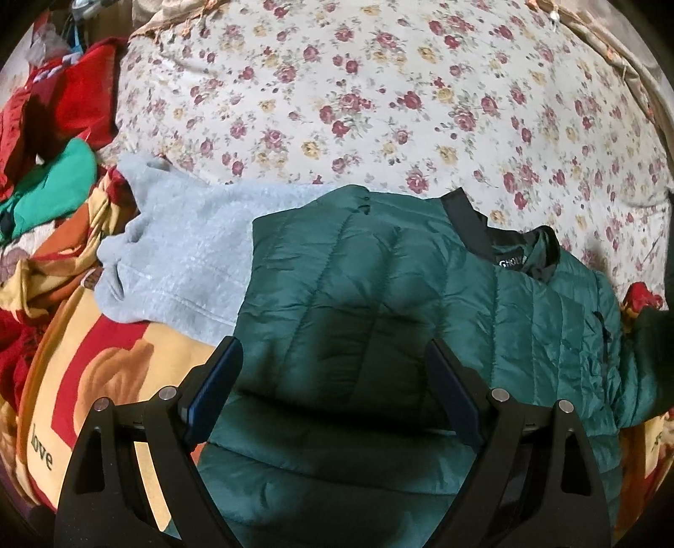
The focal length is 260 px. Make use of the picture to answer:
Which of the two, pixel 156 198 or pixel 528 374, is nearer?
pixel 528 374

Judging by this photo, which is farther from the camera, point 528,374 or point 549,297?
point 549,297

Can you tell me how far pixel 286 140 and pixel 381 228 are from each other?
0.195 metres

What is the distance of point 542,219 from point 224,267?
0.409 meters

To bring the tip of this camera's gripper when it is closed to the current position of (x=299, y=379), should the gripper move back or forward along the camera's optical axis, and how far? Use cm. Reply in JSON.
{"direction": "forward", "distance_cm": 2.8}

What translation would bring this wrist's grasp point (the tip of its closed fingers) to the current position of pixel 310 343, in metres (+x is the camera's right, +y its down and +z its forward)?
(-0.015, 0.010, 0.036)

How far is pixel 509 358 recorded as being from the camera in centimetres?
16.2

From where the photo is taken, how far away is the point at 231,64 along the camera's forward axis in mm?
296

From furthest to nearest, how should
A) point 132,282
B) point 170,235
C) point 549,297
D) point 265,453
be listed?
point 170,235 → point 132,282 → point 549,297 → point 265,453

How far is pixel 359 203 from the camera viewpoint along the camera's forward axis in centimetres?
24.2

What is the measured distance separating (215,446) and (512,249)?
0.330 metres

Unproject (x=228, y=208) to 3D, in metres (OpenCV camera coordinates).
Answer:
(-0.122, -0.079, 0.277)

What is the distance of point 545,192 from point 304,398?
0.397 meters

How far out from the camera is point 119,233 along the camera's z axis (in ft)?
0.946

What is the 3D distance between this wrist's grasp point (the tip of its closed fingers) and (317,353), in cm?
3.8

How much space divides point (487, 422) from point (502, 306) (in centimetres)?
16.1

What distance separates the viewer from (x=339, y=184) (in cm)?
30.5

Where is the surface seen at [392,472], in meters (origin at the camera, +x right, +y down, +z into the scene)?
(0.037, 0.123, 0.126)

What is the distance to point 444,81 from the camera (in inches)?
9.69

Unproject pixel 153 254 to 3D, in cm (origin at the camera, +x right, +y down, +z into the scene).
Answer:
(-21.9, -2.7, 26.1)

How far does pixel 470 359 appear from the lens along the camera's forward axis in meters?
0.162

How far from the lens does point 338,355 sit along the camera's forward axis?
0.537ft

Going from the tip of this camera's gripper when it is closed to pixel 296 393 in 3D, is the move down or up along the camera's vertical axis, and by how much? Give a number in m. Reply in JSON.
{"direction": "down", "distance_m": 0.040}

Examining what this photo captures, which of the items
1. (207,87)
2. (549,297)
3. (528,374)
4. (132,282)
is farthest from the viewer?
(207,87)

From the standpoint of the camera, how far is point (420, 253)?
0.675ft

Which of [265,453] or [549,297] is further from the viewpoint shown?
[549,297]

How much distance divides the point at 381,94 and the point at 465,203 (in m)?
0.177
